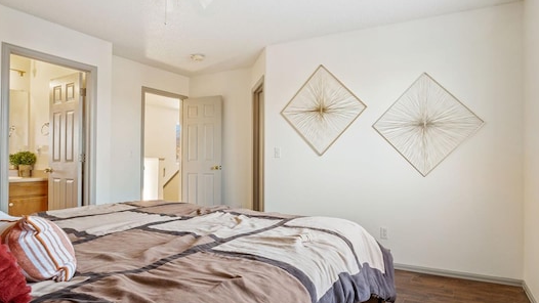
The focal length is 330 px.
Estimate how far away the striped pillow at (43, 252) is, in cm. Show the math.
Edges: (23, 216), (64, 281)
True size: about 22.5 cm
Apparent size = sqrt((64 - 23)^2 + (281 - 216)^2) = 77 px
Depth = focal length * true size / apparent size = 330 * 22.5 / 77 = 96.4 cm
